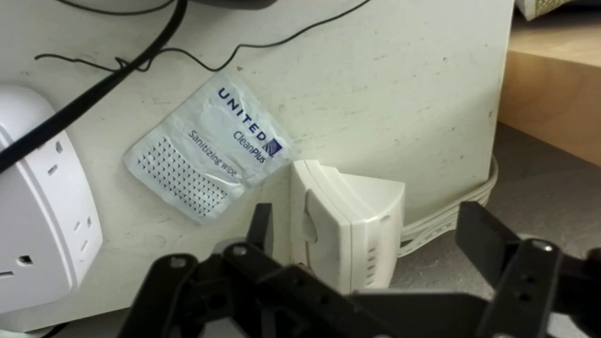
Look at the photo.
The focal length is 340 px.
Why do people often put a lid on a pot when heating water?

A lid traps heat, so the water boils faster.

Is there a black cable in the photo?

Yes, a black cable runs across the left side.

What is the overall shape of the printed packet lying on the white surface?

A flat rectangle

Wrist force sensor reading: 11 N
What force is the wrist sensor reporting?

11 N

Who is nearer to the camera, point (392, 167) or the wipe packet at (211, 145)?

the wipe packet at (211, 145)

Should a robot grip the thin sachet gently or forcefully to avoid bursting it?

Gently

What's the distance to the spot at (39, 211) from the camera position?

15.1 centimetres

